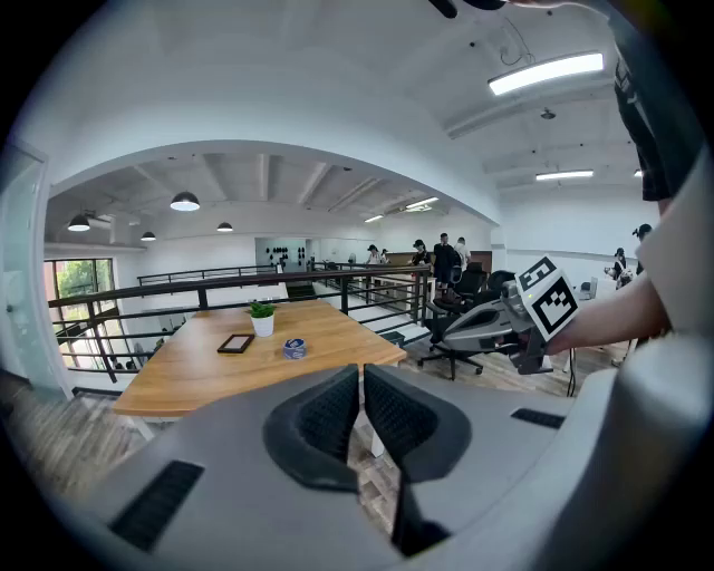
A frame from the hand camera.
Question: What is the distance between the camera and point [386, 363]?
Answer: The depth is 0.56 m.

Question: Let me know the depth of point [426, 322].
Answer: Approximately 1.69 m.

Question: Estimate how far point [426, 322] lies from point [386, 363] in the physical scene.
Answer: roughly 1.31 m

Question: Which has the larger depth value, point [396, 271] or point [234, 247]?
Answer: The more distant is point [234, 247].

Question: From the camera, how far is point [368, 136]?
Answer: Around 1.56 m.

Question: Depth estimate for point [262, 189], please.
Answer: Somewhere near 4.37 m.

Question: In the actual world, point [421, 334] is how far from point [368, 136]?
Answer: Straight line: 2.59 m.

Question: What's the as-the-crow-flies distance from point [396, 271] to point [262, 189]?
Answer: It comes to 4.99 m.

